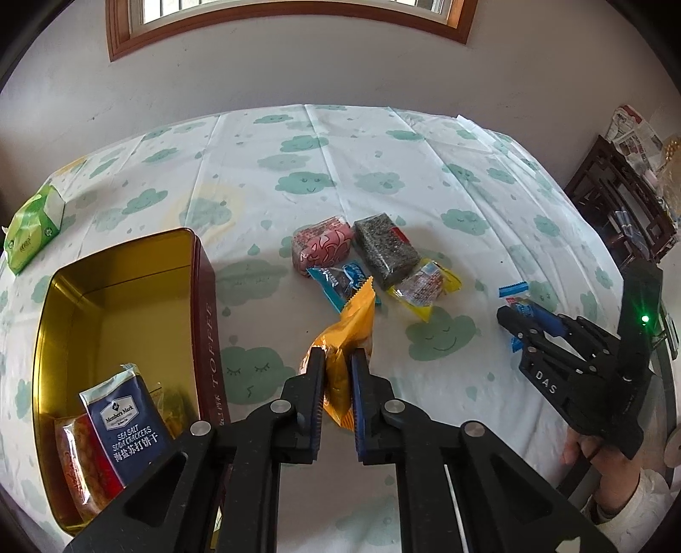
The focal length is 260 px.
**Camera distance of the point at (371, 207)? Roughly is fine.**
Roughly 27cm

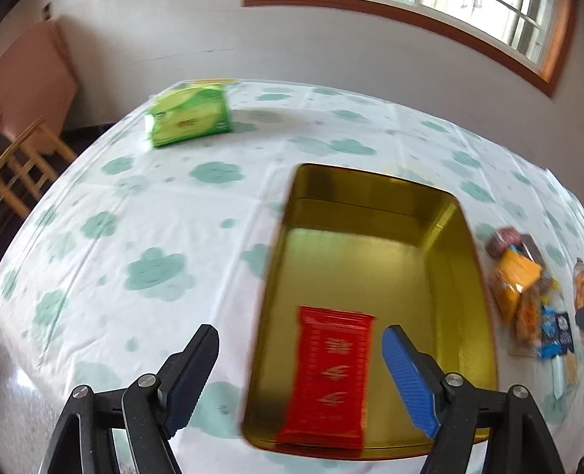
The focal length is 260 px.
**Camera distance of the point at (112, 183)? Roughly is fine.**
Roughly 30cm

